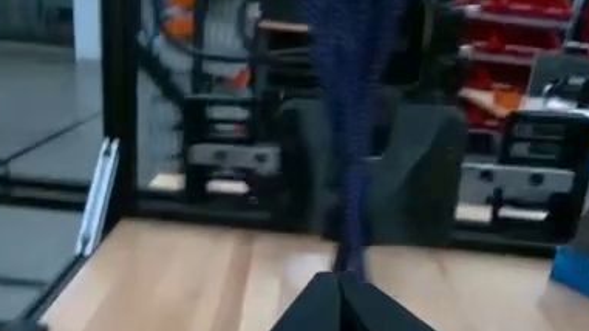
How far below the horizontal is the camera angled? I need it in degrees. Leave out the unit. 20
